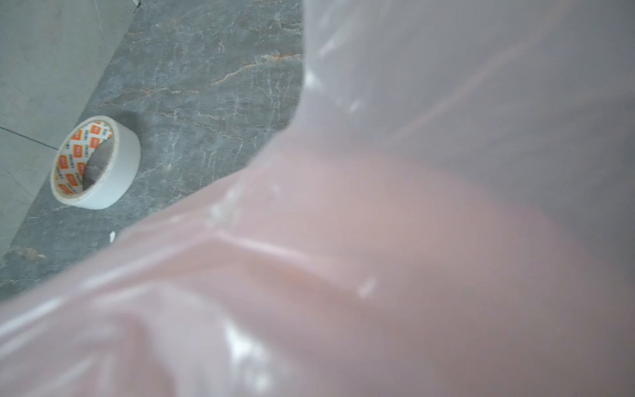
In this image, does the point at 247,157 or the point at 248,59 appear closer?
the point at 247,157

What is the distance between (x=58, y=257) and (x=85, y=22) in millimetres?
332

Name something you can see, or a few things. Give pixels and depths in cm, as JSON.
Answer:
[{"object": "tape roll", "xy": [94, 163], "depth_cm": 25.7}]

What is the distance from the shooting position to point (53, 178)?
23.1cm

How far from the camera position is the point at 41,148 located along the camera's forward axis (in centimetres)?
32.7

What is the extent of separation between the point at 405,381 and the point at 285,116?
0.193 meters

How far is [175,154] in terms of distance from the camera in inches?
8.92

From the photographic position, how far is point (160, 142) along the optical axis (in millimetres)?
237

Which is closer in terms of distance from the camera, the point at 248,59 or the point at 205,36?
the point at 248,59

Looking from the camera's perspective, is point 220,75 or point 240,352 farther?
point 220,75

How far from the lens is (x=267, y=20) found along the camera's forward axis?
24.0 cm

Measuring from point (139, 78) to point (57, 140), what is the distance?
19.3 centimetres

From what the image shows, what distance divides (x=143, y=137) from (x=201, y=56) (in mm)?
108

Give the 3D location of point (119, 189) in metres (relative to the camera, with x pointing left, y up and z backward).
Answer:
(0.187, 0.009, -0.227)

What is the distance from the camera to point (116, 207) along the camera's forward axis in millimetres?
230

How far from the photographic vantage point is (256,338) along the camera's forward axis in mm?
138

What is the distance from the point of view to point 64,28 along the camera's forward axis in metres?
0.317

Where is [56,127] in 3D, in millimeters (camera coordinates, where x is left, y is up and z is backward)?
(372, 101, -335)
